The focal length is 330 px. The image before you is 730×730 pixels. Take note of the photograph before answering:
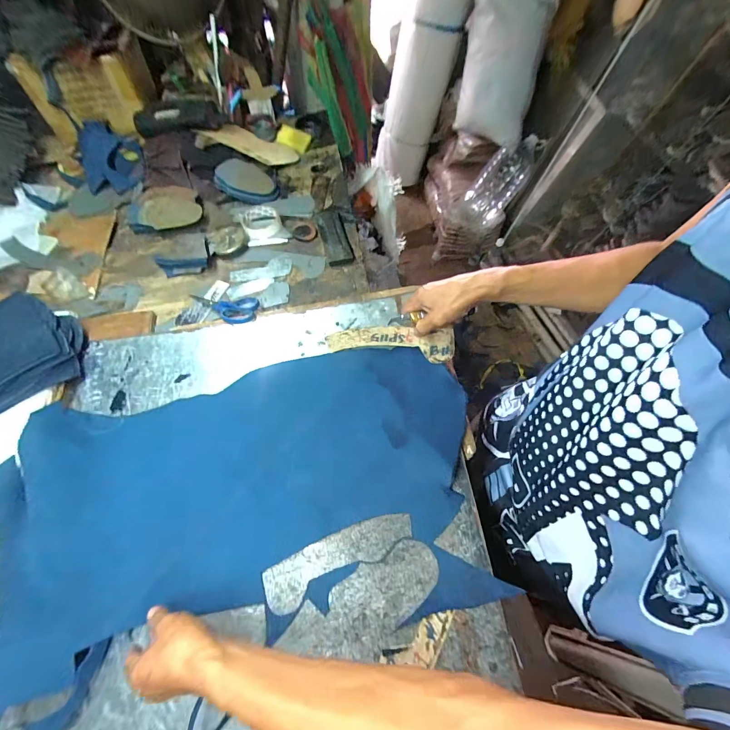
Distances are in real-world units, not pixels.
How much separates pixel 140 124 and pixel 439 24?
1.39 metres

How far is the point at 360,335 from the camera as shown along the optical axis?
0.54 m

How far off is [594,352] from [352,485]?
0.34m

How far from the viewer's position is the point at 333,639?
40.4 centimetres

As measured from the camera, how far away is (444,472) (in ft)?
1.55

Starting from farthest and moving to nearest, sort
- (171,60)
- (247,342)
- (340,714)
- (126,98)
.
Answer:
1. (171,60)
2. (126,98)
3. (247,342)
4. (340,714)

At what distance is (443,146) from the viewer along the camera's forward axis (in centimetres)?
178.0

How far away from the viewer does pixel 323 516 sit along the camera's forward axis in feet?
1.52

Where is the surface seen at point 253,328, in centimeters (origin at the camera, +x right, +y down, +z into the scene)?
(-20.4, -6.7, 60.3)

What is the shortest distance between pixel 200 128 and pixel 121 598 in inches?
40.07

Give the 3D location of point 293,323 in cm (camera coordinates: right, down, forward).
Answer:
(-13.0, -7.7, 60.1)

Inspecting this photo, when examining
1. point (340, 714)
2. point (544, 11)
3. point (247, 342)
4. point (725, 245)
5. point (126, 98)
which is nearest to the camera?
point (725, 245)

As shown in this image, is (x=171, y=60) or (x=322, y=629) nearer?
(x=322, y=629)

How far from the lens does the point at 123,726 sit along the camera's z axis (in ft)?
1.26

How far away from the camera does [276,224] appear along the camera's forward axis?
0.73 metres

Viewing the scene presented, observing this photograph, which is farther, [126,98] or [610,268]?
[126,98]

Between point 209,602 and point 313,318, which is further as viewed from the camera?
point 313,318

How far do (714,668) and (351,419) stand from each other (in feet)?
1.34

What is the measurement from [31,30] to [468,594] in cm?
136.3

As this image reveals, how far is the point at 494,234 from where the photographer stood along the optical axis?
1.65 metres

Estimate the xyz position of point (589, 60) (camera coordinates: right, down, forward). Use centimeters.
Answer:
(90.6, -123.0, 132.9)

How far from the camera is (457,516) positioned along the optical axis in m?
0.45

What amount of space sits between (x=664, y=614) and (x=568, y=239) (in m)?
1.76
